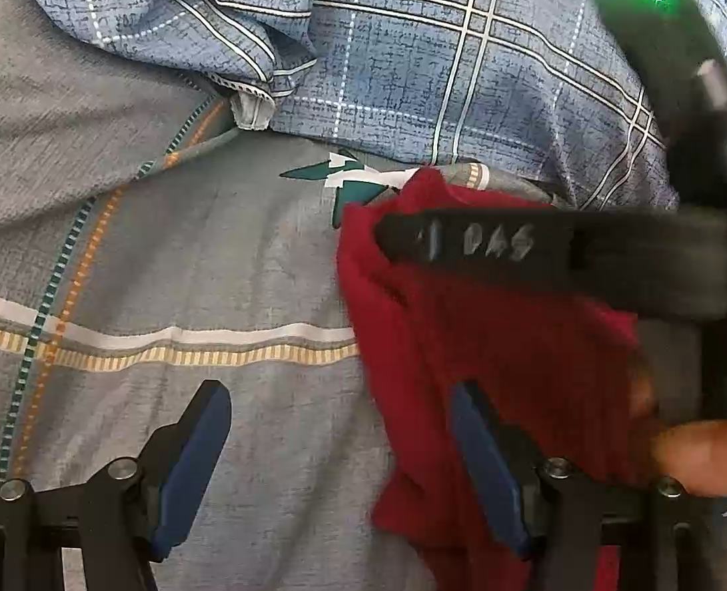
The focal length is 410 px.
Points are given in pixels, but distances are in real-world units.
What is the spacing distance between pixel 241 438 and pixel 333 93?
0.730 feet

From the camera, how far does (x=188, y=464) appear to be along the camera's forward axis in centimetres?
7.9

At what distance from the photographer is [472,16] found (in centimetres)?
20.9

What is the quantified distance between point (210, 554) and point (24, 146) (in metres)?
0.155

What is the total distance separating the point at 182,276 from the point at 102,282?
0.129 feet

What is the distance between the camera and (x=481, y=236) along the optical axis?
0.294ft

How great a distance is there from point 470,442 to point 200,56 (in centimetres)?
20.6

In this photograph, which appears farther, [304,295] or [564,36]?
[564,36]

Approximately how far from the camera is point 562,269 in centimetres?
7.5

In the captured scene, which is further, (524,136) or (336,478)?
(524,136)

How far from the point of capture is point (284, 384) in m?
0.152

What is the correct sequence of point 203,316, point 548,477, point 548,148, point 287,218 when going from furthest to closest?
point 548,148, point 287,218, point 203,316, point 548,477

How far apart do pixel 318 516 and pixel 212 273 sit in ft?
0.367

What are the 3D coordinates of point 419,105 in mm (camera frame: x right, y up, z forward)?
(39, 129, 256)

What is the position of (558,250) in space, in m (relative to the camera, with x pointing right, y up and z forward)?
(0.039, 0.009, 0.075)

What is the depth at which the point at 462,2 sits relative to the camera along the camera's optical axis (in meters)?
0.204

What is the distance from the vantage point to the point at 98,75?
5.12 inches

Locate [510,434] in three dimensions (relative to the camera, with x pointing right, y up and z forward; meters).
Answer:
(0.035, -0.033, 0.088)

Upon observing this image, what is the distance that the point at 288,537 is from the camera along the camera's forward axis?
12.0cm

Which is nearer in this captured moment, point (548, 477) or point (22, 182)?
point (548, 477)

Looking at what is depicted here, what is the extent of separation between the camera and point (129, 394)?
0.131m

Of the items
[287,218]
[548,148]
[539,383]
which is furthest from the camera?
[548,148]

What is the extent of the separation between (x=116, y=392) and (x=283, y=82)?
20.4 centimetres
